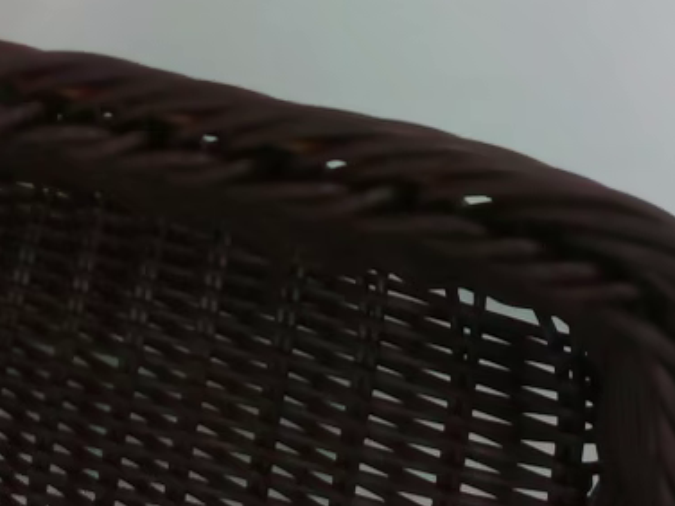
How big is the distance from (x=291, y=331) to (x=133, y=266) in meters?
0.045

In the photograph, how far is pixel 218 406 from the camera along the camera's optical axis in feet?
0.874

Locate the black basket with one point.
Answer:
(280, 350)

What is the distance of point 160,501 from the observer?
10.63 inches

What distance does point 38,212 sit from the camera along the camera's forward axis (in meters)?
0.286

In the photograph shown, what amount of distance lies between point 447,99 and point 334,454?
0.332 ft

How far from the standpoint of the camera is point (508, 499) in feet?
0.814

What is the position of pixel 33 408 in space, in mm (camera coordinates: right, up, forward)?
(-78, -40, 282)

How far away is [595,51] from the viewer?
0.286 m

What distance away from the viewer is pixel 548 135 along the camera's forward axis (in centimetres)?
29.4

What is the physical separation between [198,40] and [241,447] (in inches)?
4.53

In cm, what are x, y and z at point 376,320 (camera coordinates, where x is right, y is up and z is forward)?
(0.9, -1.6, 25.9)

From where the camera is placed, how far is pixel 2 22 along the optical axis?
0.314 metres

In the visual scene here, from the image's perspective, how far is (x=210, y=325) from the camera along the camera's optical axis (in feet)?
0.881

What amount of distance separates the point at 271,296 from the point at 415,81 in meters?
0.075
